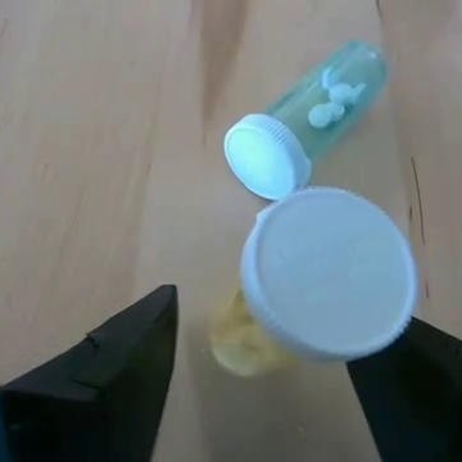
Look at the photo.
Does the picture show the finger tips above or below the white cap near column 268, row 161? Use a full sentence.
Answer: In the picture, the finger tips are below the white cap near column 268, row 161.
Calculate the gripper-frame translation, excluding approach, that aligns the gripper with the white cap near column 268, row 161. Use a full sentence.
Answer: In the plane normal to the approach direction, the tool must move to align with the white cap near column 268, row 161 by 0.002 meters right and 0.033 meters up.
